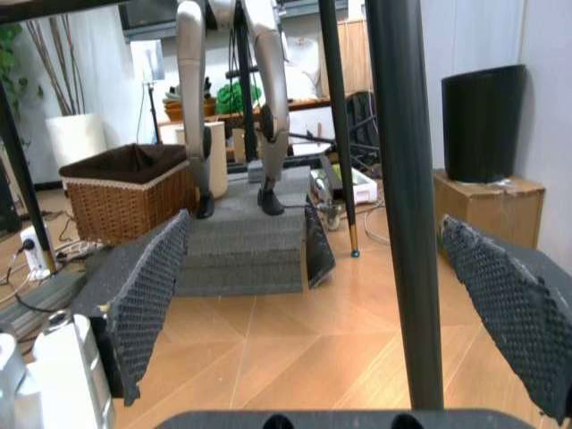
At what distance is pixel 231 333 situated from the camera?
77.0 centimetres

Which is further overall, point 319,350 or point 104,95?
point 104,95

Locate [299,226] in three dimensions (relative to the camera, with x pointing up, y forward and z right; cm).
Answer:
(-3.6, 101.8, 5.5)

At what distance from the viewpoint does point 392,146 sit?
271mm

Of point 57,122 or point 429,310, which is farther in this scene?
point 57,122

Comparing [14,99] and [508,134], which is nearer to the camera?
[508,134]

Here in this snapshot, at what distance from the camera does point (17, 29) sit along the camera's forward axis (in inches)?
93.56

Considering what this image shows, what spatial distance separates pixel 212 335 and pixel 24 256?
1.240 meters

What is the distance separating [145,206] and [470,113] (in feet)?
3.393

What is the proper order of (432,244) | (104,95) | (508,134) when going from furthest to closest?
(104,95)
(508,134)
(432,244)

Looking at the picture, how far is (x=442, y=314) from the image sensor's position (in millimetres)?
734

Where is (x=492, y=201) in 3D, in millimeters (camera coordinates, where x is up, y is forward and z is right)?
(23, 794, 580)

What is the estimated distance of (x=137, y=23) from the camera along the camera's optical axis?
228.0 centimetres

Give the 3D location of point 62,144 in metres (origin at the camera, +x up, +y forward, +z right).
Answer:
(0.400, 2.228, -1.742)

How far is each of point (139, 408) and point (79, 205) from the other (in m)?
0.639

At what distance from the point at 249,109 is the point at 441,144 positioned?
1083 millimetres

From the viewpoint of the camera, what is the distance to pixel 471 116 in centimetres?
83.6

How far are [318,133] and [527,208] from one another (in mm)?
1662

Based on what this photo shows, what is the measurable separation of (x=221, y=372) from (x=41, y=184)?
10.084 feet

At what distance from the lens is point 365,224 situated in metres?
1.249

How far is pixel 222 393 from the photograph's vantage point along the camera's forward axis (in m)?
0.616

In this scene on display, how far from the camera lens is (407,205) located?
0.275 meters

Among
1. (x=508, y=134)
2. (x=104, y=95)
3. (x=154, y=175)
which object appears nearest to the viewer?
(x=508, y=134)
